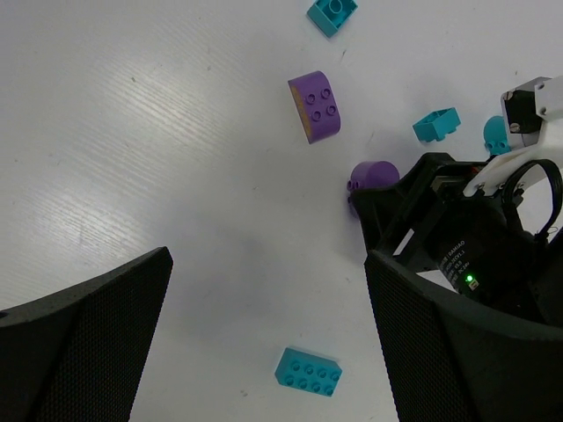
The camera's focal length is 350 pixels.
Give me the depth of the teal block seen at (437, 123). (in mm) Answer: Roughly 340mm
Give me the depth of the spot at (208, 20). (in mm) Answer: Roughly 295mm
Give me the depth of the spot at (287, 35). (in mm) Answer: Roughly 316mm
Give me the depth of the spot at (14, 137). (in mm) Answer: Roughly 267mm
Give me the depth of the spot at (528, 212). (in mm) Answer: Roughly 430mm
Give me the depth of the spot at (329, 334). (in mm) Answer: Roughly 370mm
